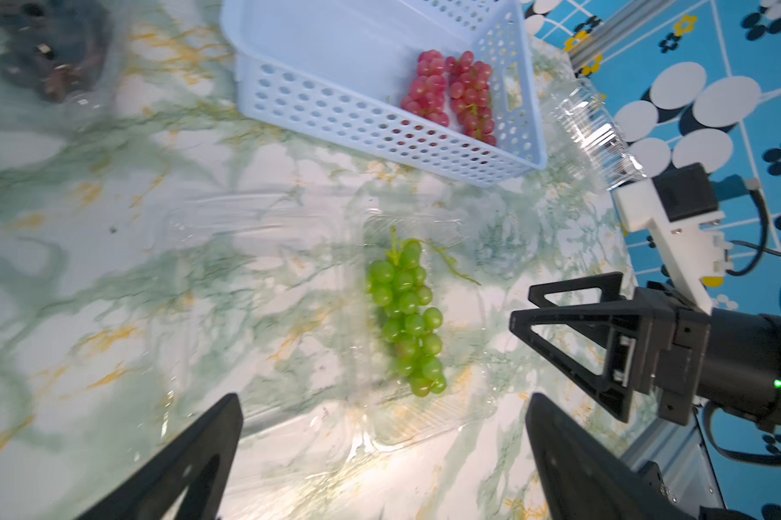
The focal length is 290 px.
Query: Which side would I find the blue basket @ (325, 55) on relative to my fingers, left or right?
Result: Left
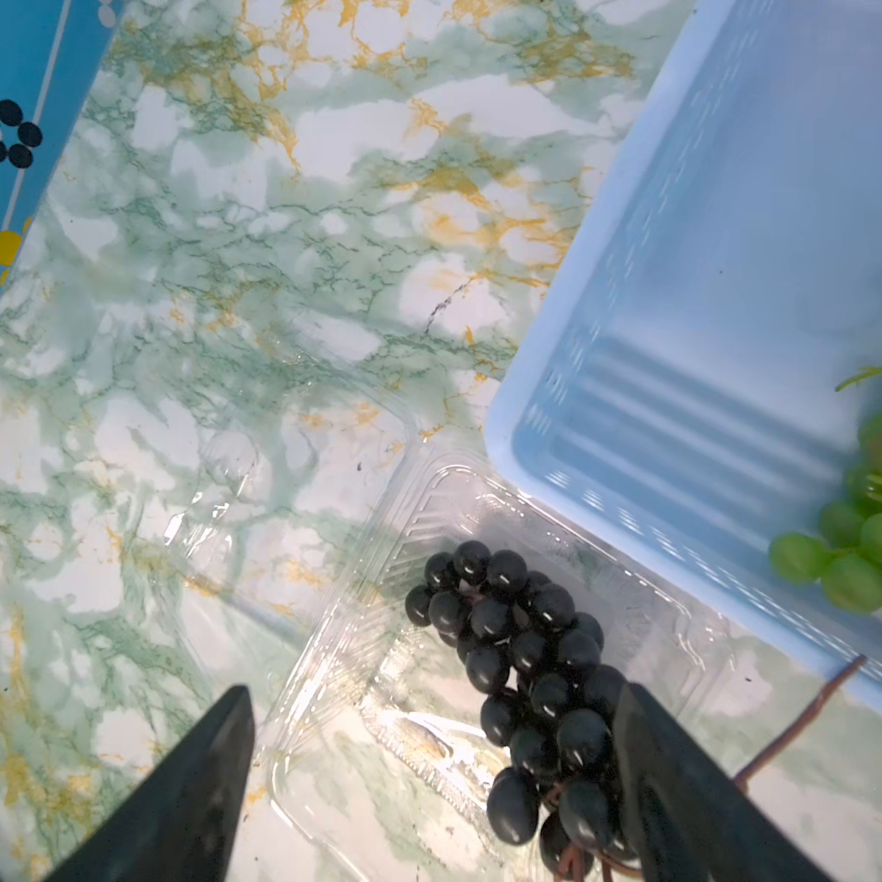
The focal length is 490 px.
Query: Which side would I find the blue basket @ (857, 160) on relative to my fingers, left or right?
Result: Right
